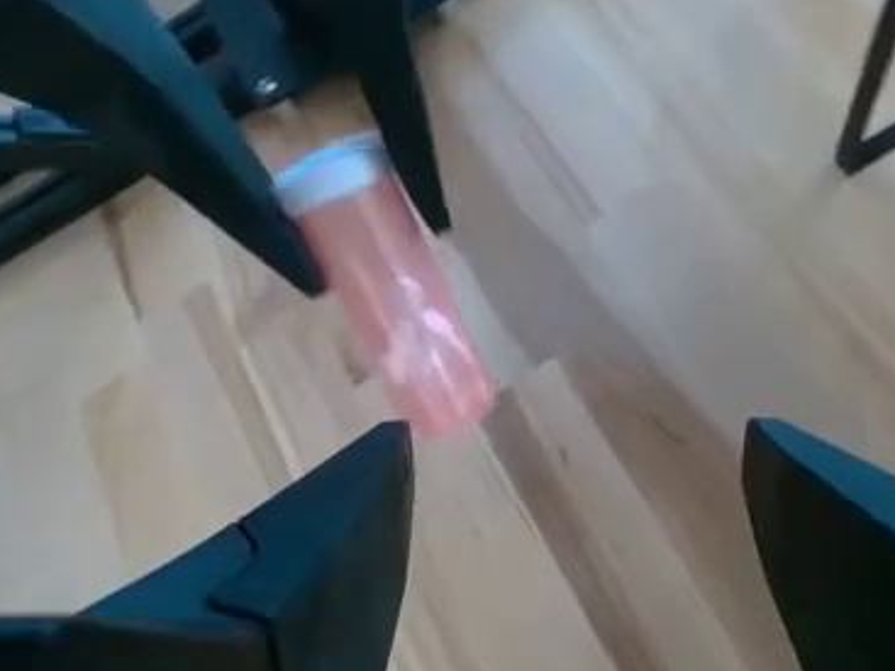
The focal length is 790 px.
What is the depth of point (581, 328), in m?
0.36
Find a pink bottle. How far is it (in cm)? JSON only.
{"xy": [340, 191], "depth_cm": 16.5}
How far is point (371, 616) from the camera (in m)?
0.08
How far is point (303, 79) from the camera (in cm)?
42.2
